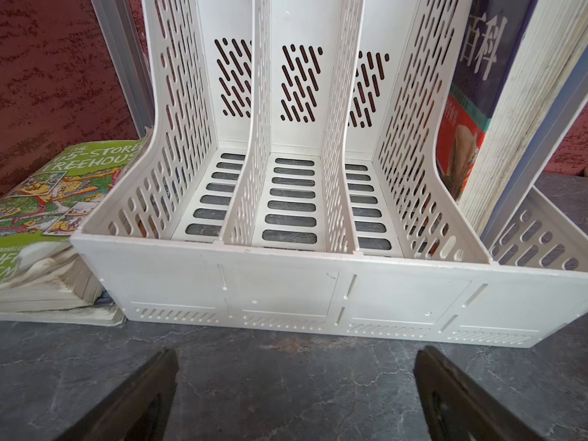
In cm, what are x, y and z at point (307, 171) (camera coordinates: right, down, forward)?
(1.9, -6.5, 35.2)

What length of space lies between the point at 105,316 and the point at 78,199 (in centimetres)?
10.9

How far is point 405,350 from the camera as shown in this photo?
0.639ft

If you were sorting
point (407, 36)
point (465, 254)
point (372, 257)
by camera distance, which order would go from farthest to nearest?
point (407, 36), point (465, 254), point (372, 257)

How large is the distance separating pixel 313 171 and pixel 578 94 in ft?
0.824

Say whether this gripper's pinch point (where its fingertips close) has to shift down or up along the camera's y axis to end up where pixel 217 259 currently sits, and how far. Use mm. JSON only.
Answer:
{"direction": "up", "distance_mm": 29}

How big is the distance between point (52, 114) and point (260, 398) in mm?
357

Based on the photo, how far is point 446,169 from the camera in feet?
0.708

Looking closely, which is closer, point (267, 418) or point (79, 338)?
point (267, 418)

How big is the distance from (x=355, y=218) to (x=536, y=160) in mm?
158

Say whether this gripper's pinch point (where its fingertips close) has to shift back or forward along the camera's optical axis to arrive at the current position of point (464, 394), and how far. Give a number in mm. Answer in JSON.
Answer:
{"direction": "back", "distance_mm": 27}

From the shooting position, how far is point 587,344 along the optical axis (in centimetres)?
20.7

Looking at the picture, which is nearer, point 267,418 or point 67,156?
point 267,418

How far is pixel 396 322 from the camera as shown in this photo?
0.601ft

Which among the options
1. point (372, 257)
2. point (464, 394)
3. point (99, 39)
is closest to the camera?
point (464, 394)

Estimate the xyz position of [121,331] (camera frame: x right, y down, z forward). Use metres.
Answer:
(-0.132, 0.080, 0.191)

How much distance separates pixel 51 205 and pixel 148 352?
0.510 feet

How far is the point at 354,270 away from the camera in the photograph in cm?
14.5

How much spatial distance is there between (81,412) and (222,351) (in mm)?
87

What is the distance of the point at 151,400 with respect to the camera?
81mm

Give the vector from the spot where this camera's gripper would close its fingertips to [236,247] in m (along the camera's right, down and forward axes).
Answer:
(-0.034, -0.036, 0.045)

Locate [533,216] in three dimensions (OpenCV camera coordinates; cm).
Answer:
(19.6, -0.3, 19.9)

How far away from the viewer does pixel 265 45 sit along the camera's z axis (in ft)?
0.817

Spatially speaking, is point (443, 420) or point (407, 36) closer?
point (443, 420)

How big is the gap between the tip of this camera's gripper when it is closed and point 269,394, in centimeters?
9.7

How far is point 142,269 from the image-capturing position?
152mm

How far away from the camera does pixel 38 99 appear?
10.53 inches
